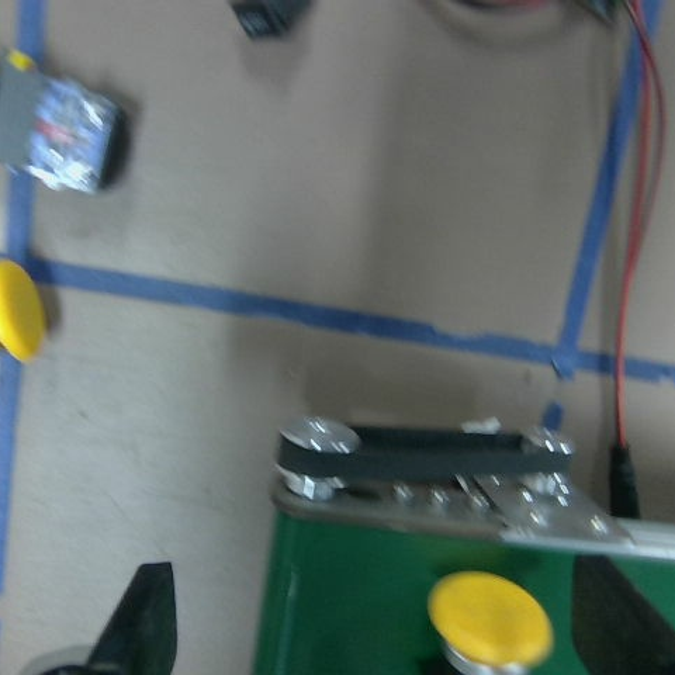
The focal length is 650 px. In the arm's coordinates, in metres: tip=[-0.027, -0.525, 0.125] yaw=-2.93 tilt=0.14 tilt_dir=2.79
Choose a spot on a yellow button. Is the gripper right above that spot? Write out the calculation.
Yellow button: pixel (484, 615)
Where the gripper would land: (334, 476)
Gap right in the image: about 0.050 m
Gap up in the image: about -0.050 m
Image right, in the arm's axes = (cos(yaw), sin(yaw)) = (cos(-2.93), sin(-2.93)) = (-0.978, -0.210)
Image up, in the arm's axes = (-sin(yaw), cos(yaw)) = (0.210, -0.978)
Move = gap right * image right + gap up * image up = 0.050 * (-0.978, -0.210) + (-0.050) * (0.210, -0.978) = (-0.059, 0.038) m
Target = tip + move = (-0.027, -0.525) + (-0.059, 0.038) = (-0.086, -0.487) m
Distance to move = sqrt((-0.059)^2 + 0.038^2) = 0.070 m
Lined up (within 0.02 m)? 0.070 >= 0.02, so no
